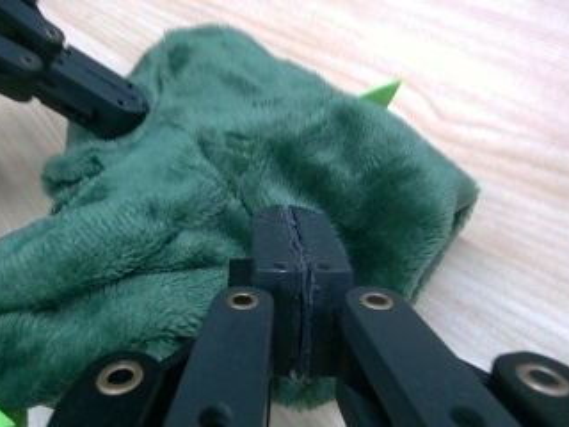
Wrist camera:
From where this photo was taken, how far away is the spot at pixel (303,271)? about 8.1 cm
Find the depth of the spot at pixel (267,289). about 7.9 cm
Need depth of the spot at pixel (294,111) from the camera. about 11.5 cm
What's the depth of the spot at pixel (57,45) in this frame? about 14.8 cm
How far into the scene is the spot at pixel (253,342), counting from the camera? about 6.0 cm
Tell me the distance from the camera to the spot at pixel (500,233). about 15.3 cm
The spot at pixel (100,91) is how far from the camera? about 14.6 cm
